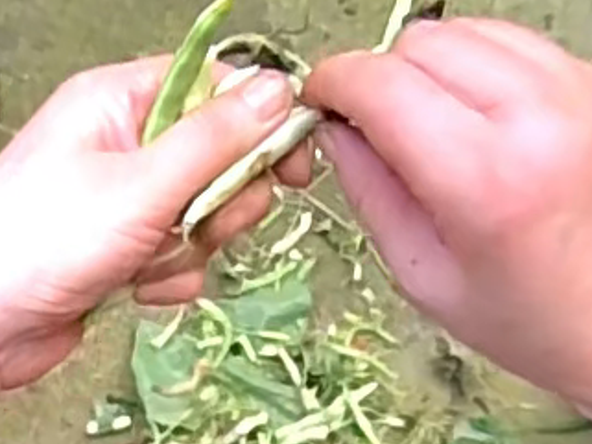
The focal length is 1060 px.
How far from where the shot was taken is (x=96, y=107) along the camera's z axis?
31.1 cm

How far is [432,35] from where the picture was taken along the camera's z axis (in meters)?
0.30

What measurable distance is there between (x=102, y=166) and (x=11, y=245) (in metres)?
0.03

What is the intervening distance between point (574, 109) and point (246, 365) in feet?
1.68

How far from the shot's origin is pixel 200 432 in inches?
29.14

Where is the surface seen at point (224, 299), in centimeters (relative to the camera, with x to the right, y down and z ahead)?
(-5.3, 5.7, 77.4)

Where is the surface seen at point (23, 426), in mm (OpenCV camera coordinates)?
(-200, 150, 760)

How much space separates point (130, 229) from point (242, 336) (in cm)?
47.6

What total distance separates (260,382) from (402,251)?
454 millimetres

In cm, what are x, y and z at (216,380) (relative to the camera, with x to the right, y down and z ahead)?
(-5.7, 11.4, 75.5)

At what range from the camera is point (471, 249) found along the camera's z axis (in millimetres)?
283

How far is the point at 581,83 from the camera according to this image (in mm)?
284

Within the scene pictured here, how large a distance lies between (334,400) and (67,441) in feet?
0.66

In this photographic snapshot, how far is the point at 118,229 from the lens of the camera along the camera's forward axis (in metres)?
0.29

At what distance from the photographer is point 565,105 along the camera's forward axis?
27.4cm

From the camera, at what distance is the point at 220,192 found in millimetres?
311

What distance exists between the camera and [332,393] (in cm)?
74.8
